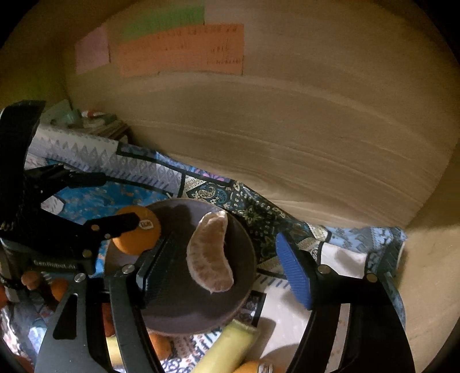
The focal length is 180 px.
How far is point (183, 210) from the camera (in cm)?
26.1
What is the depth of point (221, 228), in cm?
22.7
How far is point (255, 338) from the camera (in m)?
0.128
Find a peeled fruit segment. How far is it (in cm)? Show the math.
Position in the image: (211, 257)
Edges: (186, 254), (224, 251)
Apparent size = √((224 - 186)² + (254 - 251)²) = 38 px
Real size ≈ 4.5 cm
Distance = focal length · real size / apparent size = 180 · 4.5 / 38 = 21.3 cm
